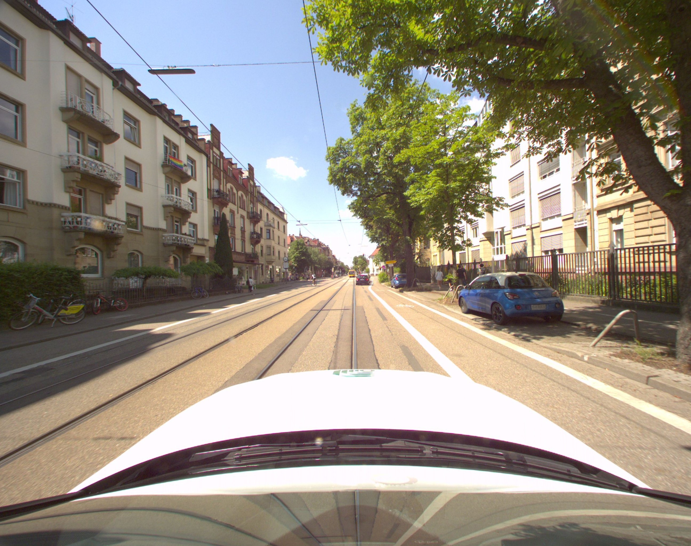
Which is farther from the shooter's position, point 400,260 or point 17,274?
point 400,260

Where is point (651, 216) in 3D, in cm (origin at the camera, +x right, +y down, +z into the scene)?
(1471, -267, 1265)

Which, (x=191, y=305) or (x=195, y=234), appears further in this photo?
(x=195, y=234)

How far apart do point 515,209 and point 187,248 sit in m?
30.8

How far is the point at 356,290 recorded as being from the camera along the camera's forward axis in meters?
22.9

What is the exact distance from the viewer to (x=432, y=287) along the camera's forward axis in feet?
74.4

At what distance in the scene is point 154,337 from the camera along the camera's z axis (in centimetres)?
692

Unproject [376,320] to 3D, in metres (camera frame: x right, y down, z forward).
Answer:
(0.84, 1.53, 8.20)

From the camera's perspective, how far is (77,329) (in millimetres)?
8388

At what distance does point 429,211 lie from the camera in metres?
13.5

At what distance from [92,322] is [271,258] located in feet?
138

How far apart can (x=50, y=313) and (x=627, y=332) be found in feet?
53.4

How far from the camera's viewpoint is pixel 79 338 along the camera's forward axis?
7.19m

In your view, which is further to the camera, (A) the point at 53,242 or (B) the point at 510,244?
(B) the point at 510,244

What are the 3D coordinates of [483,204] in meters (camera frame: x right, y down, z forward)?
(5.72, -2.84, 11.13)

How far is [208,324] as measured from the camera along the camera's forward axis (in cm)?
877

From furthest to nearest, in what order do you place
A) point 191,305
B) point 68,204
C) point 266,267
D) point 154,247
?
point 266,267, point 154,247, point 68,204, point 191,305

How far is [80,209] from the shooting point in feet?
54.8

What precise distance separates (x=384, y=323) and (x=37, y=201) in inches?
789

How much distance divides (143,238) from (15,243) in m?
8.00

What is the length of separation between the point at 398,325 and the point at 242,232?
126 ft

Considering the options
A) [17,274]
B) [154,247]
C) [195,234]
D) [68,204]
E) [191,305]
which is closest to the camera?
[17,274]

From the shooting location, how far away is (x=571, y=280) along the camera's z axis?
10.7 m
